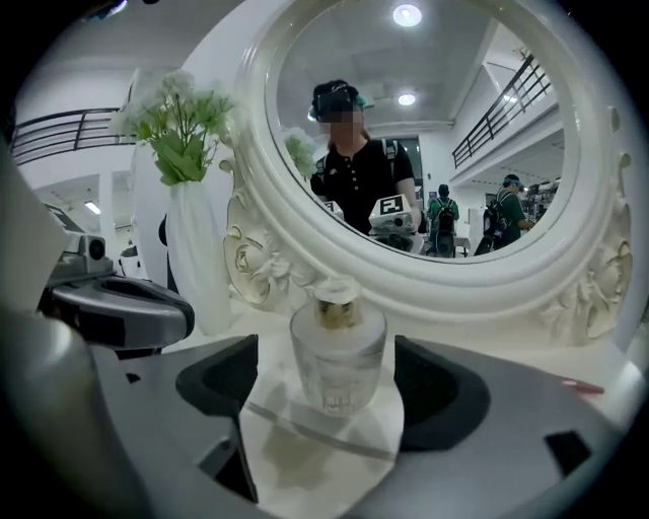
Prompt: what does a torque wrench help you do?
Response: it lets you tighten a bolt to a specific amount of turning force.

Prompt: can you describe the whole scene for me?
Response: a gripper's jaws are on either side of a glass bottle on a white surface, in front of a white-framed mirror with carved flowers. a white vase with leafy green stems and pale flowers stands to the left. the mirror reflects a person in a black shirt and headgear holding devices, with other people and an upper-level railing behind them.

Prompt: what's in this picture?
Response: a gripper is reaching around a glass bottle on a white dressing table, with a round ornate mirror and a vase of flowers behind it.

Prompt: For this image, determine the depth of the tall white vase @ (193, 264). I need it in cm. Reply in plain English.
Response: The depth is 16 cm.

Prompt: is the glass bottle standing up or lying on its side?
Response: standing upright

